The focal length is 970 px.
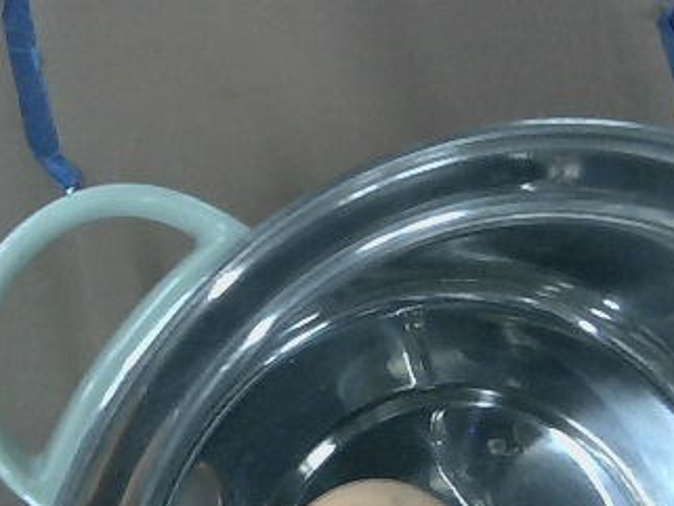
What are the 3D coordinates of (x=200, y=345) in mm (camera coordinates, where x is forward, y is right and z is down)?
(198, -28, 19)

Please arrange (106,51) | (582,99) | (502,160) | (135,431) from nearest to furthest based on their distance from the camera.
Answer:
(135,431) → (502,160) → (106,51) → (582,99)

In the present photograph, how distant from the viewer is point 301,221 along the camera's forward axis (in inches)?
7.93

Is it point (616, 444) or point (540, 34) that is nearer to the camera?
point (616, 444)

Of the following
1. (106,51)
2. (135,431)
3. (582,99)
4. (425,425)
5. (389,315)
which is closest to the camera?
(135,431)

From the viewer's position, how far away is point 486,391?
0.909 ft

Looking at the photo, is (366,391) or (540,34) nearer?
(366,391)

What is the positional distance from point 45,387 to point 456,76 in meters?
0.182

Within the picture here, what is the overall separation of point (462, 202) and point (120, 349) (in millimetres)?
81

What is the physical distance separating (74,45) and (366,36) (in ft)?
0.340

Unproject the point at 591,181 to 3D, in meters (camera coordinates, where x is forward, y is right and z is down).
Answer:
(0.220, 0.057, -0.016)

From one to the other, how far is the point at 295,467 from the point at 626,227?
4.14 inches

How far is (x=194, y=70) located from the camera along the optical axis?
33.9cm

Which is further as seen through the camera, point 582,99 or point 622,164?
point 582,99

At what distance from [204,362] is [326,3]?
0.193 m

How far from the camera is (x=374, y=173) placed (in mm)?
205

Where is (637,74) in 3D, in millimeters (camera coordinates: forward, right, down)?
(377, 114, -68)

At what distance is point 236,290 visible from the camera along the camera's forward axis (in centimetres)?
19.9

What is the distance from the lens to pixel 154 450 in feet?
0.642

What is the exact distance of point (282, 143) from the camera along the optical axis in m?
0.340

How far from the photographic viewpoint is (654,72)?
37.9 cm

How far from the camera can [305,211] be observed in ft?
0.660

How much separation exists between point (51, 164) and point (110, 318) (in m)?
0.055
